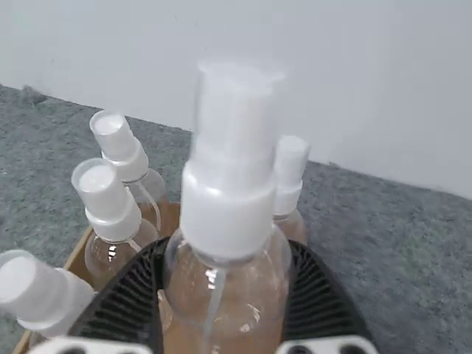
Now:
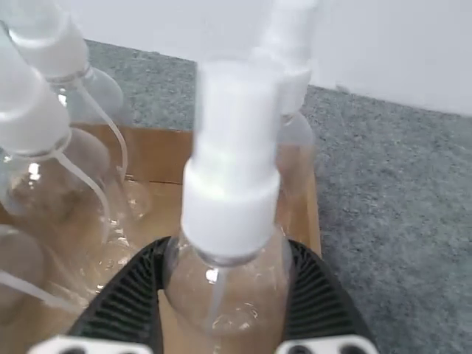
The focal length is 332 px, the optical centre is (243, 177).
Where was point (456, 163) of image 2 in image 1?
[428, 233]
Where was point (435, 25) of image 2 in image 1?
[406, 121]
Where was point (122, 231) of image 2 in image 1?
hidden
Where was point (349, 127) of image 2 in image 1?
[338, 198]
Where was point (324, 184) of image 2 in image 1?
[317, 249]
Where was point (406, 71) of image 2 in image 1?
[385, 154]
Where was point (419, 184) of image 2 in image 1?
[396, 251]
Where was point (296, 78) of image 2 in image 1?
[292, 191]
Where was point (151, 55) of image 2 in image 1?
[174, 131]
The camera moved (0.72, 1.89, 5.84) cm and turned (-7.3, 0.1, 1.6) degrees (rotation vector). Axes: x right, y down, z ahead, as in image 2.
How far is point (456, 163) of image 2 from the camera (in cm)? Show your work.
Same point in image 1: (428, 233)
Lens distortion: small
Without the rotation = (428, 233) rotated by (7.3, -0.1, -1.6) degrees = (426, 185)
Shift in x = 426 - 456 = -30 px
Pixels from centre = 426 - 243 = 183 px
Depth = (focal length · move right - pixels from centre · move ahead) / shift = (332 · 0.72 - 183 · 5.84) / (-30) = (239.04 - 1068.72) / (-30) = -829.68 / (-30) = 27.7 cm
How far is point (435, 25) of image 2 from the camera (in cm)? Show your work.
Same point in image 1: (406, 121)
Lens distortion: small
Without the rotation = (406, 121) rotated by (7.3, -0.1, -1.6) degrees = (408, 72)
Shift in y = 72 - 25 = 47 px
Pixels from centre = 72 - 177 = -105 px
Depth = (focal length · move down - pixels from centre · move ahead) / shift = (332 · 1.89 - (-105) · 5.84) / 47 = (627.48 - (-613.2)) / 47 = 1240.68 / 47 = 26.4 cm
